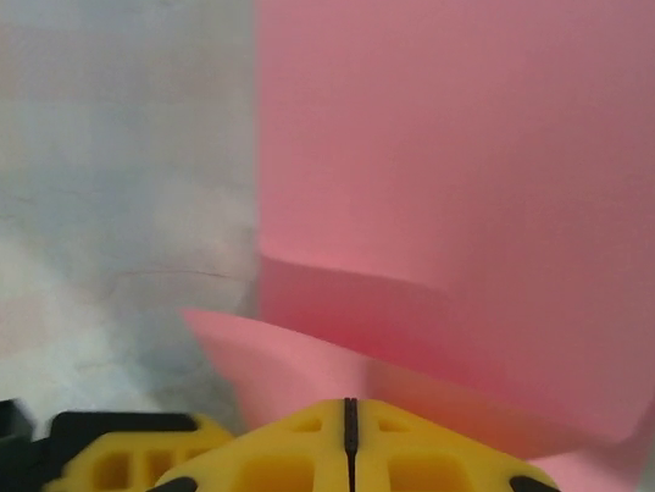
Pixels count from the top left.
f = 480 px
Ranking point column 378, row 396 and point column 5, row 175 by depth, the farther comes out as point column 5, row 175.
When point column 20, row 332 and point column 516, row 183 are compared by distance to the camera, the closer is point column 516, row 183.
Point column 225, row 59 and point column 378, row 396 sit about 94 millimetres from each other.
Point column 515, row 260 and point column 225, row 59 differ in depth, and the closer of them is point column 515, row 260.
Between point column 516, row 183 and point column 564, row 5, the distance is 29 millimetres.
